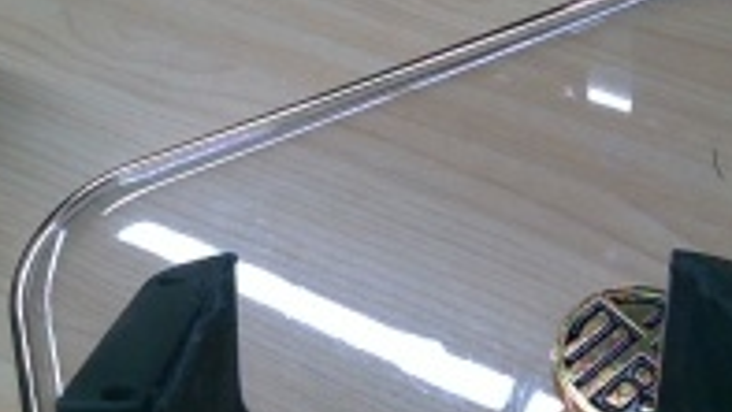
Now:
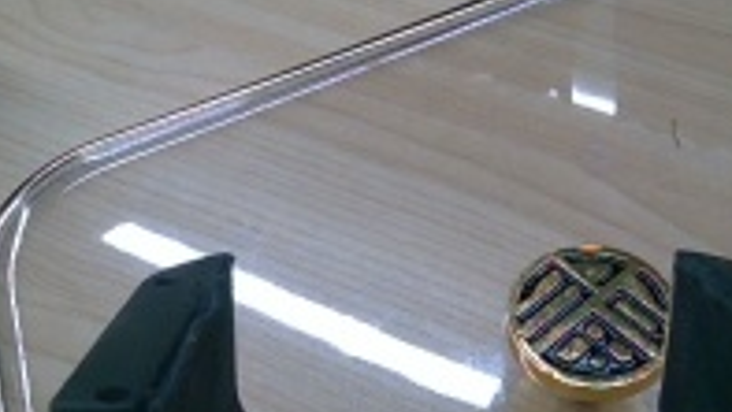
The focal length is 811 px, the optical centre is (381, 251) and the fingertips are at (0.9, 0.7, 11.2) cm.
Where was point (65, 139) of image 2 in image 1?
[100, 160]
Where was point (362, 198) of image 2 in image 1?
[399, 225]
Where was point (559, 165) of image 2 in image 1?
[598, 194]
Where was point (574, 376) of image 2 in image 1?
out of view
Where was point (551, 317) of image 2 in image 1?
[599, 360]
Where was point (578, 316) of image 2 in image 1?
[626, 360]
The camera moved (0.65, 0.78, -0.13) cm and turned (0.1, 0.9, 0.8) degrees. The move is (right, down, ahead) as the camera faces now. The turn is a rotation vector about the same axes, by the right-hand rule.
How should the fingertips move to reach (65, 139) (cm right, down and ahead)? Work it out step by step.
Same point in image 1: (100, 160)
Lens distortion: small
Corrected for the turn = (100, 160) rotated by (-0.1, -0.9, -0.8) degrees = (84, 165)
Disparity in y = 165 − 139 = 26 px
Pixels from centre = 165 − 251 = -86 px
Depth = (focal length × move down − pixels from centre × move ahead) / disparity = (811 × 0.78 − (-86) × (-0.13)) / 26 = (632.58 − 11.18) / 26 = 621.4 / 26 = 23.9 cm
Right of the camera = (x − centre x) × depth / focal length = (65 − 381) × 23.9 / 811 = -9.3 cm
Down from the camera = (y − centre y) × depth / focal length = (139 − 251) × 23.9 / 811 = -3.3 cm
From the fingertips = (right, down, depth) − fingertips = (-9.3, -3.3, 23.9) − (0.9, 0.7, 11.2) = (-10.2, -4.0, 12.7) cm
Between the fingers? no
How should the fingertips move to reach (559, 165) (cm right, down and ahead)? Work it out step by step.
Same point in image 1: (598, 194)
Lens distortion: small
Corrected for the turn = (598, 194) rotated by (-0.1, -0.9, -0.8) degrees = (584, 193)
Disparity in y = 193 − 165 = 28 px
Pixels from centre = 193 − 251 = -58 px
Depth = (focal length × move down − pixels from centre × move ahead) / disparity = (811 × 0.78 − (-58) × (-0.13)) / 28 = (632.58 − 7.54) / 28 = 625.04 / 28 = 22.3 cm
Right of the camera = (x − centre x) × depth / focal length = (559 − 381) × 22.3 / 811 = 4.9 cm
Down from the camera = (y − centre y) × depth / focal length = (165 − 251) × 22.3 / 811 = -2.4 cm
From the fingertips = (right, down, depth) − fingertips = (4.9, -2.4, 22.3) − (0.9, 0.7, 11.2) = (4.0, -3.1, 11.1) cm
Between the fingers? no
